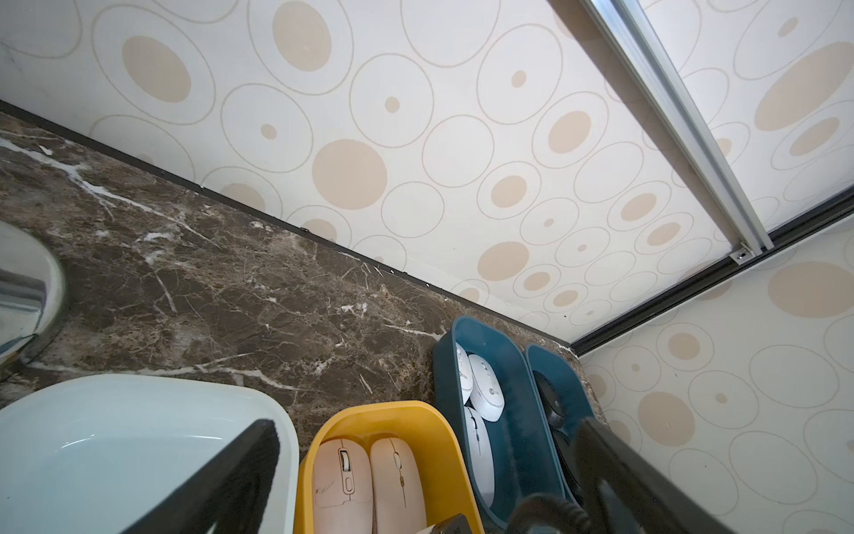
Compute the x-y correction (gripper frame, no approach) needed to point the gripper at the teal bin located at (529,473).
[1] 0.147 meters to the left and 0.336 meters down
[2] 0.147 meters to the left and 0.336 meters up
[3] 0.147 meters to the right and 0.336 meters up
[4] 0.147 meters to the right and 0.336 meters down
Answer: [4] 0.147 meters to the right and 0.336 meters down
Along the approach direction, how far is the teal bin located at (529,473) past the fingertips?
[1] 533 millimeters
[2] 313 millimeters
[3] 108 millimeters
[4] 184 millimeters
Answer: [4] 184 millimeters
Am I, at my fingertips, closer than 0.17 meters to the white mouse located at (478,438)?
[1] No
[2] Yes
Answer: [1] No
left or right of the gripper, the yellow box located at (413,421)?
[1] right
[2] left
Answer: [2] left
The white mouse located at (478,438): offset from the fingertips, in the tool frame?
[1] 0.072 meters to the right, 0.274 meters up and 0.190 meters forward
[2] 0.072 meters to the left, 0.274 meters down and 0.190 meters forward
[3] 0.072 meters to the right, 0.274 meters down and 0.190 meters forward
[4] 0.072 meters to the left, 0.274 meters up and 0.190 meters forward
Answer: [3] 0.072 meters to the right, 0.274 meters down and 0.190 meters forward
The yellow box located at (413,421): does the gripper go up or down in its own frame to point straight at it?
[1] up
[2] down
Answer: [2] down
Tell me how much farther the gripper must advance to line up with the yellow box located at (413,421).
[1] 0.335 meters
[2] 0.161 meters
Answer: [2] 0.161 meters
